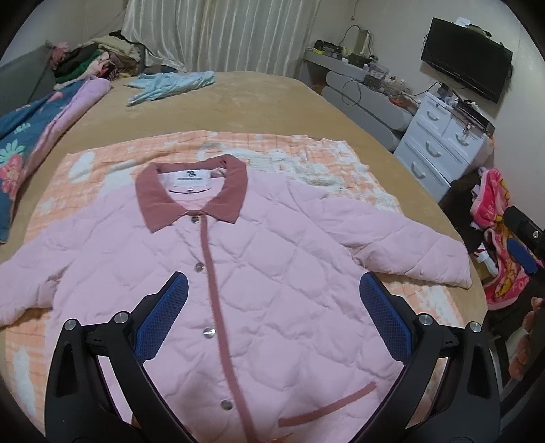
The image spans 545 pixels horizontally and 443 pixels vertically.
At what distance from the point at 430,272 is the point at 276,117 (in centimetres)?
72.0

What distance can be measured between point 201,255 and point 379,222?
34.6 cm

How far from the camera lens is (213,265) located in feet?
0.992

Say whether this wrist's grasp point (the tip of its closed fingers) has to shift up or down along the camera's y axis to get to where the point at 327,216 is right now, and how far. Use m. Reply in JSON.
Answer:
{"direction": "up", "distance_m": 0.036}

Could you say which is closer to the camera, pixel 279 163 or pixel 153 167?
pixel 153 167

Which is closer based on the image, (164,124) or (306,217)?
(306,217)

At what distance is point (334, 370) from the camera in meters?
0.216

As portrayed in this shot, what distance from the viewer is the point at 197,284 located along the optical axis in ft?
0.910

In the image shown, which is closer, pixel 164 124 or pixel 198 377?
pixel 198 377

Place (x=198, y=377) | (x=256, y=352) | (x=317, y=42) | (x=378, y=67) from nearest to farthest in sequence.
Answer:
(x=198, y=377)
(x=256, y=352)
(x=378, y=67)
(x=317, y=42)

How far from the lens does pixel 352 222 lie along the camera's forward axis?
389 mm

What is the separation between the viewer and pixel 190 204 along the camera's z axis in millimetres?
371

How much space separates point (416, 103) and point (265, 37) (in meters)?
1.884

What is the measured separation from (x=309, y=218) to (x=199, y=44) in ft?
8.334

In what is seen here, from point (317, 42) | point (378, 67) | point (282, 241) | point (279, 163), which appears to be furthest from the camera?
point (317, 42)

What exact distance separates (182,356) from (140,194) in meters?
0.298

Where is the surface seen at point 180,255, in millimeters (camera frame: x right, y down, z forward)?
(-143, 60, 301)

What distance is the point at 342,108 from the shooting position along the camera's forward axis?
1744mm

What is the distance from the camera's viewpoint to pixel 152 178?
37.2cm

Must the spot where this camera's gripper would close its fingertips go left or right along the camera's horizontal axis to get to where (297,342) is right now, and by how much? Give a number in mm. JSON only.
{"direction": "right", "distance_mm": 33}

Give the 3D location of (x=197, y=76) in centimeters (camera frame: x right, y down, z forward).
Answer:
(-40.7, -76.0, 89.9)

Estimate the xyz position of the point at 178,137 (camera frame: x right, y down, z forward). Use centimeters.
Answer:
(-27.4, -23.2, 53.9)

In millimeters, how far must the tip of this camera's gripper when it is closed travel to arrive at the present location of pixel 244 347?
165

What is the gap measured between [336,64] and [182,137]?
204.3 cm

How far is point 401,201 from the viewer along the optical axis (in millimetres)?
534

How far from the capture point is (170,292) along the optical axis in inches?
3.40

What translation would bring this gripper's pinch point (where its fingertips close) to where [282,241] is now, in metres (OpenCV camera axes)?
(0.018, 0.005, 0.223)
